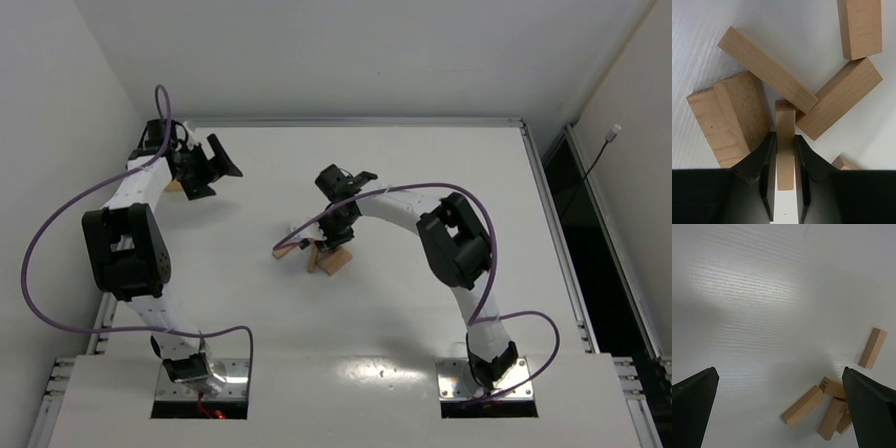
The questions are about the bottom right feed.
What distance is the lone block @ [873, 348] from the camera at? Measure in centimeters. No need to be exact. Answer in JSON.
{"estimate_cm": 39}

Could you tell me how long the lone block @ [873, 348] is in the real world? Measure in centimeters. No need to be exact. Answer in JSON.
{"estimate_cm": 7}

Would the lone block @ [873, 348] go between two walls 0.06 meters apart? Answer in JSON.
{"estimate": true}

